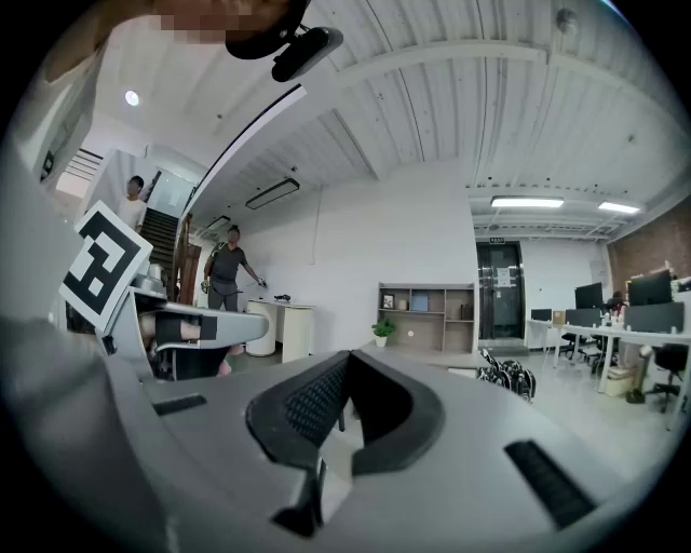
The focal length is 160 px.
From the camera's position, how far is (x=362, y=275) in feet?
5.97

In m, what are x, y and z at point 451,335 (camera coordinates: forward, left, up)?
(1.261, -0.906, -0.560)

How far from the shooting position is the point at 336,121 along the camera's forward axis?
1379mm

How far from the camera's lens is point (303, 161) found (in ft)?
6.45

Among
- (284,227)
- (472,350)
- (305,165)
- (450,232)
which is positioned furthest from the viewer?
(284,227)

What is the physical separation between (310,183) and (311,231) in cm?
83.5

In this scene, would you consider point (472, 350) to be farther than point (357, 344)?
No

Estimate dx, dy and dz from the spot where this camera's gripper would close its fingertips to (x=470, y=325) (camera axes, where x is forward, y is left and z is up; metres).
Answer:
(1.092, -1.056, -0.412)

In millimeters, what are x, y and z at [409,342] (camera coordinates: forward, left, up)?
(1423, -564, -668)

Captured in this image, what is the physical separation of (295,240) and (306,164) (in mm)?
1153

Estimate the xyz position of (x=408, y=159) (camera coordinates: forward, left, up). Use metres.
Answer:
(1.746, -0.737, 1.431)

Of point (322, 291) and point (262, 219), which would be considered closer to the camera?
point (322, 291)

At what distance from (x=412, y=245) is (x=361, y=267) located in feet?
2.02

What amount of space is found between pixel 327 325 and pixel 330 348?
10.91 inches

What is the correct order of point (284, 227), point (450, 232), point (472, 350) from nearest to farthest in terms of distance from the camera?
1. point (472, 350)
2. point (450, 232)
3. point (284, 227)

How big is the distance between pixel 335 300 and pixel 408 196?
4.933ft

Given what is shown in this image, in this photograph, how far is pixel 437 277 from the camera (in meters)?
1.43

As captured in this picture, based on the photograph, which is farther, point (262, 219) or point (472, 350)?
point (262, 219)

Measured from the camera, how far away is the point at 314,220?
2.37 metres

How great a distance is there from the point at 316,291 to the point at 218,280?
1670mm

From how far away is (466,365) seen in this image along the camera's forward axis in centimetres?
85.1

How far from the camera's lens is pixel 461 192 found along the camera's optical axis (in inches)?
55.91

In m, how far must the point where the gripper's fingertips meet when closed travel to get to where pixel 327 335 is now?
1.94

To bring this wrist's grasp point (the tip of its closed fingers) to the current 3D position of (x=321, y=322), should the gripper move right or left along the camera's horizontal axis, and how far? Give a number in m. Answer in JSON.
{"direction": "left", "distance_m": 0.358}

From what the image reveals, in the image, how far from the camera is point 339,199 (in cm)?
221.4

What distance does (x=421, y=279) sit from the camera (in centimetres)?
149.9

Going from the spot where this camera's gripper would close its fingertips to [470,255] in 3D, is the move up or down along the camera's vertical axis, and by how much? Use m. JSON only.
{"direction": "up", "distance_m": 0.212}
